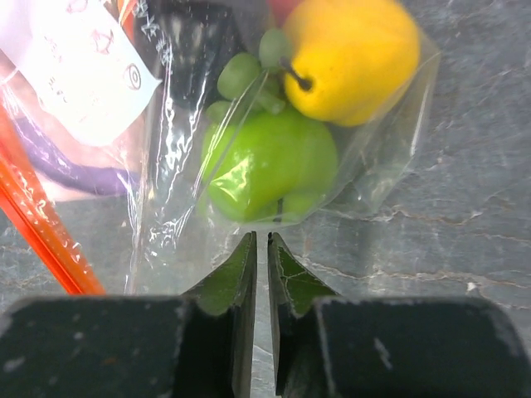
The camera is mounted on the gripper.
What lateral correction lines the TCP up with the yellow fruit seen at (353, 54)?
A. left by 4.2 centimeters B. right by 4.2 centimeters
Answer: B
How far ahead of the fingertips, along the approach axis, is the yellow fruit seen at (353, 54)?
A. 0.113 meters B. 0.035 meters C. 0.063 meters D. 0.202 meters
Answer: C
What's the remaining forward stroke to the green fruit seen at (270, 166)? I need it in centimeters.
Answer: 2.5 centimeters
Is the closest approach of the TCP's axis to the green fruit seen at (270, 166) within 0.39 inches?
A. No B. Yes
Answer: A
